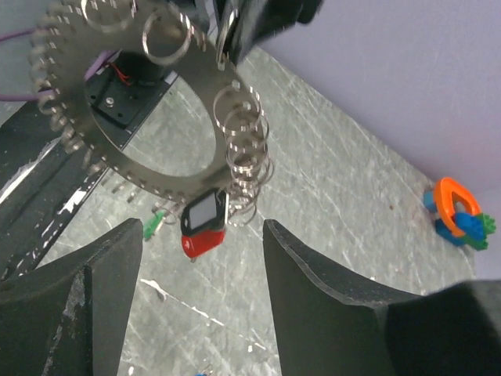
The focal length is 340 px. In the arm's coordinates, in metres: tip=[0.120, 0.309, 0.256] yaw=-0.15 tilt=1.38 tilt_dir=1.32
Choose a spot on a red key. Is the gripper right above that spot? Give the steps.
Red key: pixel (196, 244)
Where the gripper would land: (99, 305)
Error right in the image ≈ 0.023 m
Error up in the image ≈ 0.013 m
Image right, in the arm's axes = (cos(yaw), sin(yaw)) = (cos(-0.15), sin(-0.15)) = (0.989, -0.149)
Image up, in the arm's axes = (-sin(yaw), cos(yaw)) = (0.149, 0.989)
Move = error right × image right + error up × image up = 0.023 × (0.989, -0.149) + 0.013 × (0.149, 0.989) = (0.025, 0.009) m
Target = tip + move = (0.120, 0.309) + (0.025, 0.009) = (0.145, 0.318) m
Distance to move = √(0.025² + 0.009²) = 0.027 m
Lined up (within 0.02 m)? 0.027 ≥ 0.02, so no
